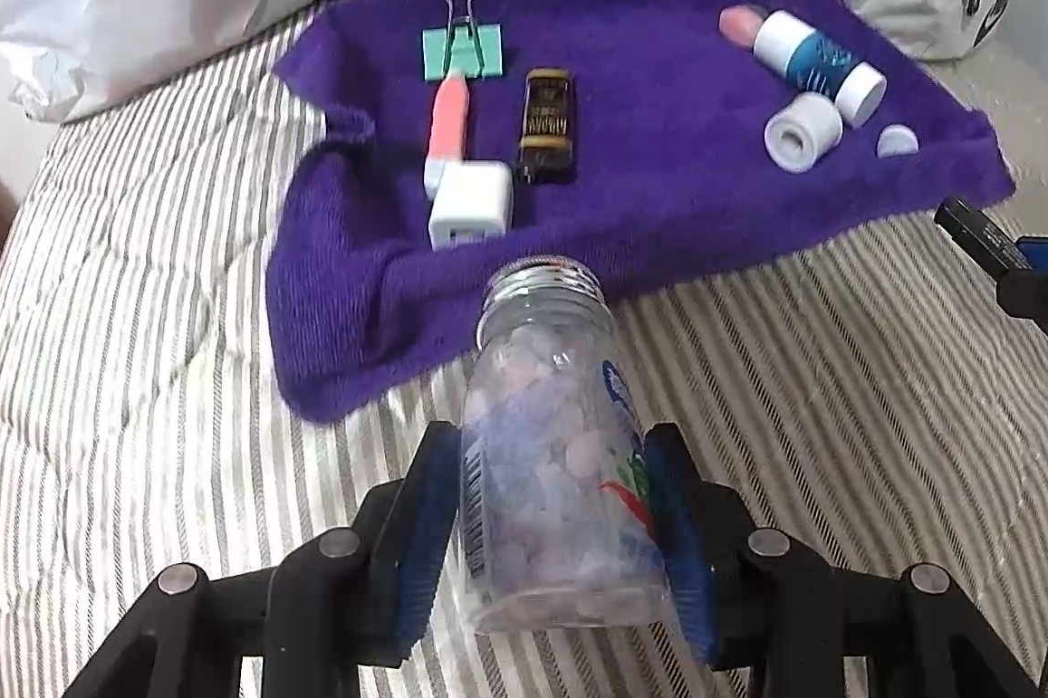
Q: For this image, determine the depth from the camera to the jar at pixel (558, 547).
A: Around 0.087 m
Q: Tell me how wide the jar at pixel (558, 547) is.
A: Around 0.035 m
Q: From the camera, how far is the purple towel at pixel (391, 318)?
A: Around 0.164 m
